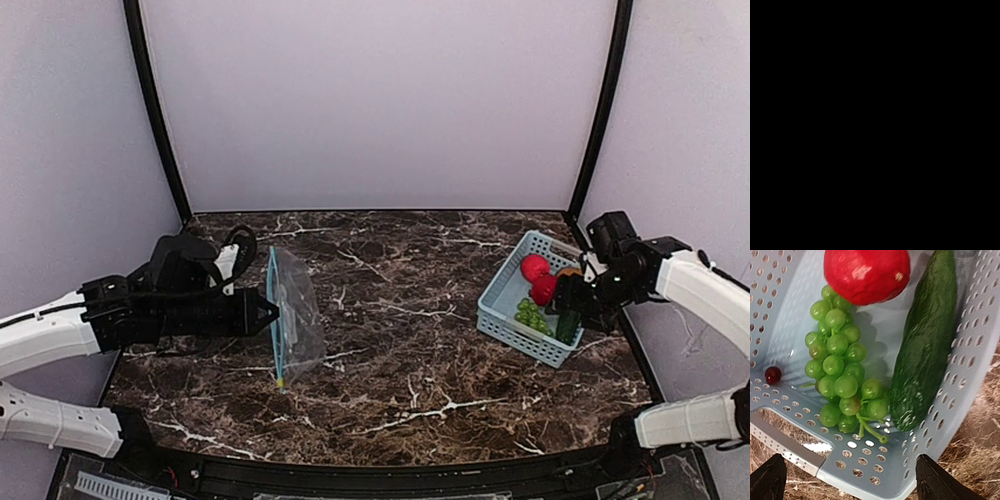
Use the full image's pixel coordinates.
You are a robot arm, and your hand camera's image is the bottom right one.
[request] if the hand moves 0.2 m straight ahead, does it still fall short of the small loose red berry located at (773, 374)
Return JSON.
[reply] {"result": false}
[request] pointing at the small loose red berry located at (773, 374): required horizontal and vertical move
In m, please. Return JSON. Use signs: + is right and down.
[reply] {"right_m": -0.092, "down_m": -0.003}
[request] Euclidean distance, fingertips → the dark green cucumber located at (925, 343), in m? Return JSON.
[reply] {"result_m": 0.102}
